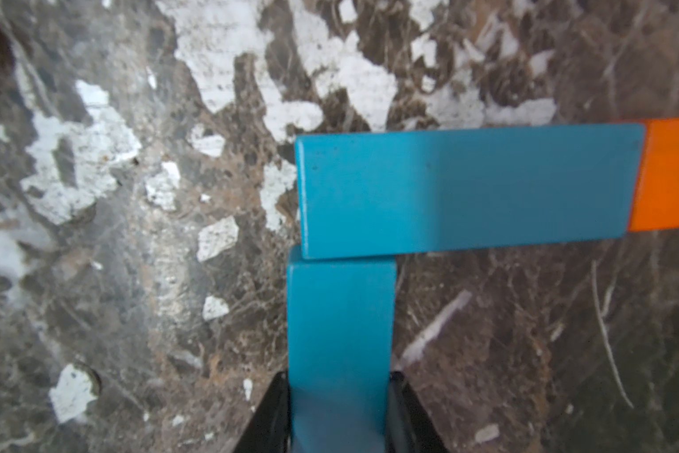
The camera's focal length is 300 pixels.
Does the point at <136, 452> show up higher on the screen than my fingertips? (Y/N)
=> N
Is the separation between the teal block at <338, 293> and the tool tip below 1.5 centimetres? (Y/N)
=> N
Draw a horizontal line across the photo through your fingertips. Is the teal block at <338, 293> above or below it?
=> above
